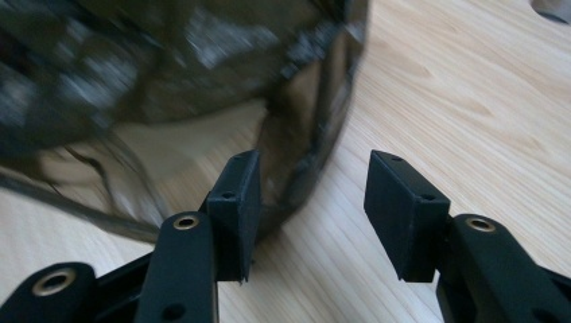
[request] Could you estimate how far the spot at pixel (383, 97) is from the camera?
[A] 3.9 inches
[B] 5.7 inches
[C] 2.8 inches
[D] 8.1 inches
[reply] [D]
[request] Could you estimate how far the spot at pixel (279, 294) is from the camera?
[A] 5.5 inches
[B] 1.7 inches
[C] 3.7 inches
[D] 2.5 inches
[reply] [A]
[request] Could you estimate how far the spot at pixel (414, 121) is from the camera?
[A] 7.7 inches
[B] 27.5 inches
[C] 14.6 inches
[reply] [A]
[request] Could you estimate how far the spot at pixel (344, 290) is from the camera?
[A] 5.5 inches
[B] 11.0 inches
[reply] [A]
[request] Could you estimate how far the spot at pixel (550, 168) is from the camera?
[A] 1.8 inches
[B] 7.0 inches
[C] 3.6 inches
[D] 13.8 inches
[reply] [B]
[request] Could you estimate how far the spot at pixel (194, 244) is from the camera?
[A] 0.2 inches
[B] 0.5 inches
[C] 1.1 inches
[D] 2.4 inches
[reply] [D]
